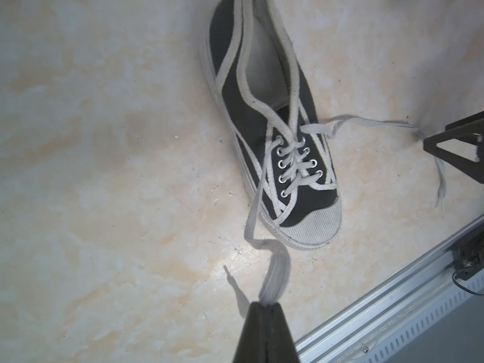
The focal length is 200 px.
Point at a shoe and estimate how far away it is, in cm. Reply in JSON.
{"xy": [305, 183], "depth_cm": 20.4}
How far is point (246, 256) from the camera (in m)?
0.25
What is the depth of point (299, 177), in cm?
20.1
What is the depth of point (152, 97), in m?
0.20
